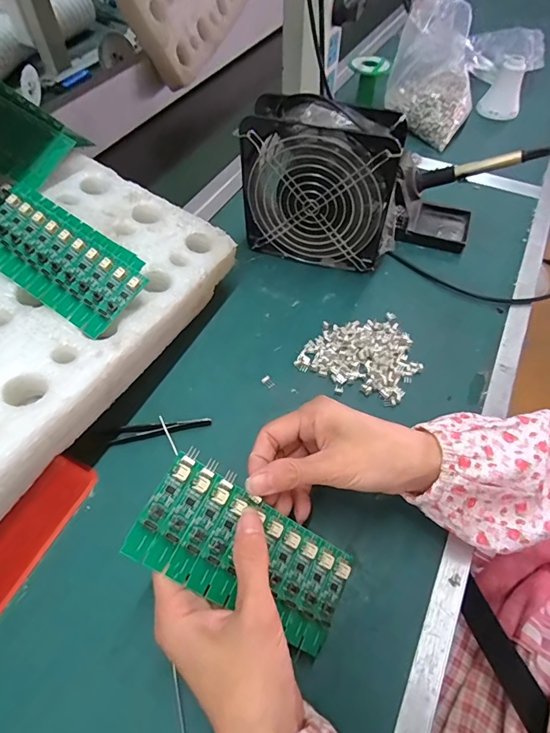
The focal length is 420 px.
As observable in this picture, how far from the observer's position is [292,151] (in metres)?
0.392

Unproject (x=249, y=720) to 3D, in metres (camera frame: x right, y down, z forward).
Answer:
(-0.012, 0.169, 0.195)

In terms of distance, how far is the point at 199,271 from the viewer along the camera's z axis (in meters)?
0.385

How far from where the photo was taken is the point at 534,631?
342mm

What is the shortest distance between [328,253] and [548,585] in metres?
0.396

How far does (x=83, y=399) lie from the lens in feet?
0.954

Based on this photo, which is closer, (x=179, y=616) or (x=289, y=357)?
(x=179, y=616)

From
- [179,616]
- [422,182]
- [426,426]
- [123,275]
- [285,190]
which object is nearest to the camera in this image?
[179,616]

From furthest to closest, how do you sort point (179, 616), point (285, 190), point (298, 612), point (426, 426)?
point (285, 190) > point (426, 426) > point (298, 612) > point (179, 616)

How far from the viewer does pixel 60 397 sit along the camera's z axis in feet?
0.909

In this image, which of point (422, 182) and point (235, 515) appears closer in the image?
point (235, 515)

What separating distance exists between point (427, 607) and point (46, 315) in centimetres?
34.4

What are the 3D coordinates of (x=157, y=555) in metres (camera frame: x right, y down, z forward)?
(-0.066, 0.106, 0.233)

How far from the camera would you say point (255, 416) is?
0.375 metres

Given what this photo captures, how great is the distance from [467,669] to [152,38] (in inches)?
33.28

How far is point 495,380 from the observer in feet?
1.278

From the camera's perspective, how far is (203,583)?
241 millimetres

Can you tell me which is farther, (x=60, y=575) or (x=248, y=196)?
(x=248, y=196)

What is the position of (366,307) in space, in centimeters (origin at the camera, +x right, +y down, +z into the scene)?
(9.9, -6.2, 44.9)

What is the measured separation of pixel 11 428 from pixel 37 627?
13.8 centimetres

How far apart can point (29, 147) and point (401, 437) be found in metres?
0.414

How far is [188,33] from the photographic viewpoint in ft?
2.128

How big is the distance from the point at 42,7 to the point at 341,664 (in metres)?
0.990
